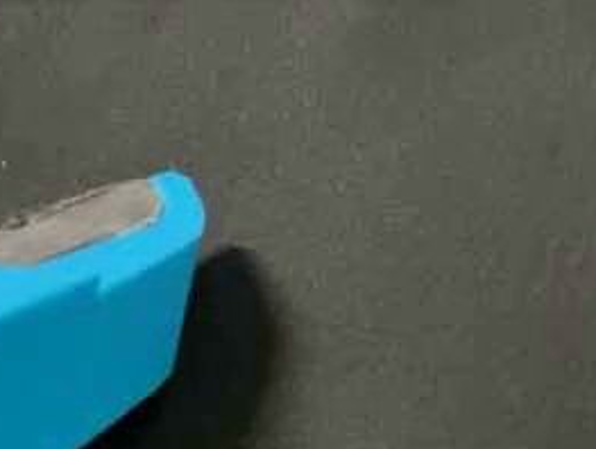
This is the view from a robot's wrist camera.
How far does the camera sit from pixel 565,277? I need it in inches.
Approximately 6.8 inches.
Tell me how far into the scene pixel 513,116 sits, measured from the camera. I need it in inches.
Approximately 8.1 inches.
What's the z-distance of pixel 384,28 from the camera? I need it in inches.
Approximately 9.3 inches.
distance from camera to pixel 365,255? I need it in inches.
Approximately 7.2 inches.
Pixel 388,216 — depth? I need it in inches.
Approximately 7.5 inches.
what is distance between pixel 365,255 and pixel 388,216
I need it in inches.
Approximately 0.4 inches.
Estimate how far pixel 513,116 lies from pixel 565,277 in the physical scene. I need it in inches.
Approximately 1.7 inches.
